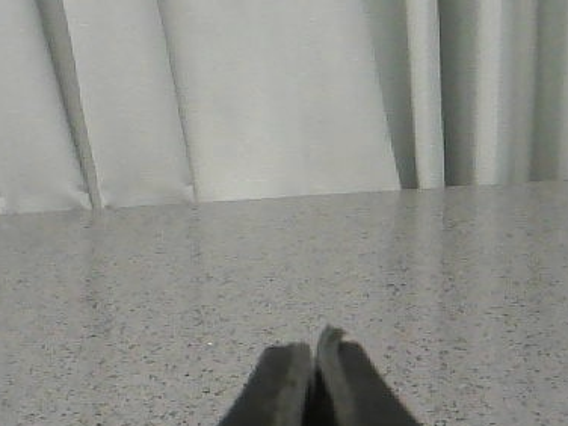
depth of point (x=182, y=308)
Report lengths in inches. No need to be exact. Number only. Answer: 18
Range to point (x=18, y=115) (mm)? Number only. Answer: 652
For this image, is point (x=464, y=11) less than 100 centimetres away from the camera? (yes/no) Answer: yes
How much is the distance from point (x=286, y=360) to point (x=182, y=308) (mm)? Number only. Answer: 346
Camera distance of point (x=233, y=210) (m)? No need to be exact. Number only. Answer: 0.66
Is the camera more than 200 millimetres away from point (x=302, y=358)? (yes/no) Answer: no
